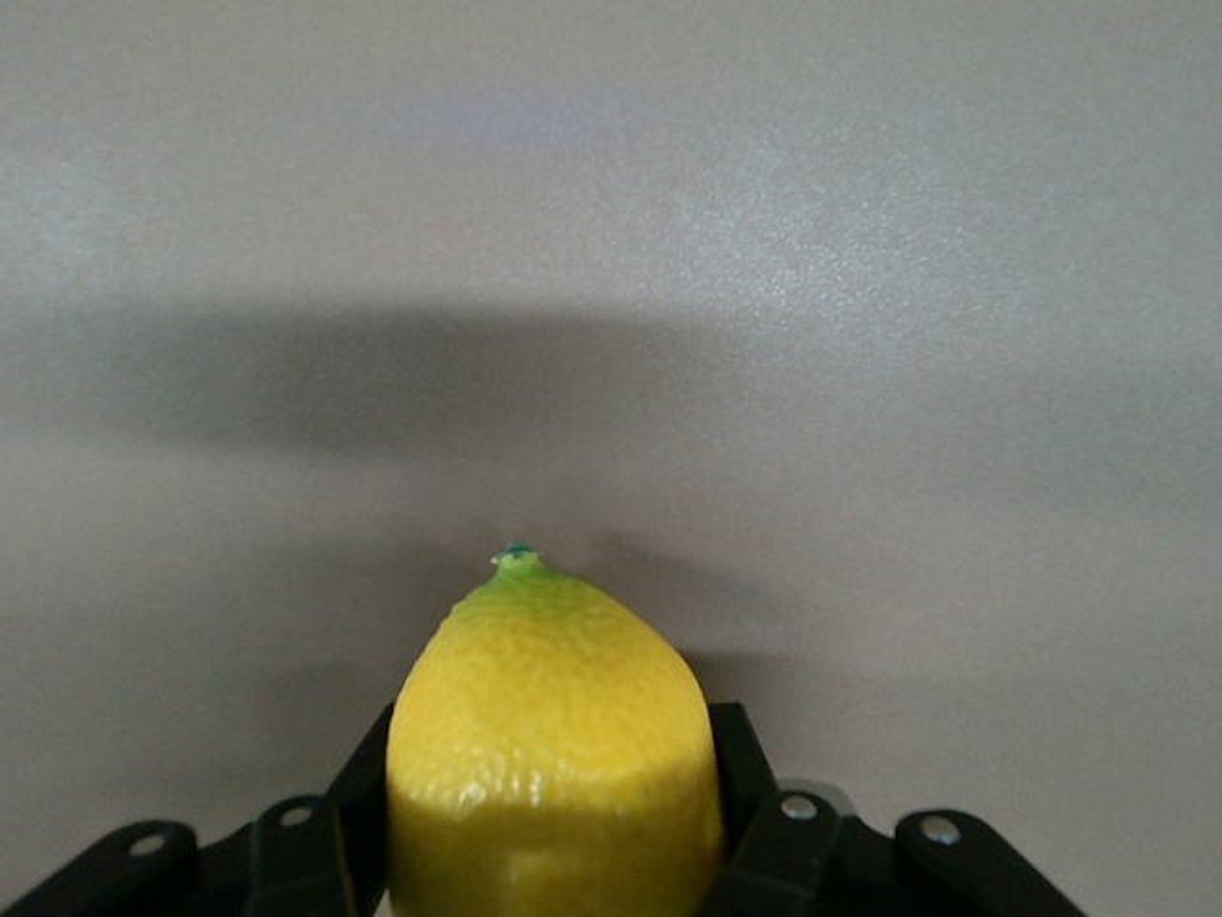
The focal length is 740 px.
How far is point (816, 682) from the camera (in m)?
0.17
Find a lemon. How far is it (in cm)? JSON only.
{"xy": [554, 768], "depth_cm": 11.1}
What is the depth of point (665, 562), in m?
0.16
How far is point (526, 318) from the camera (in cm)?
15.1
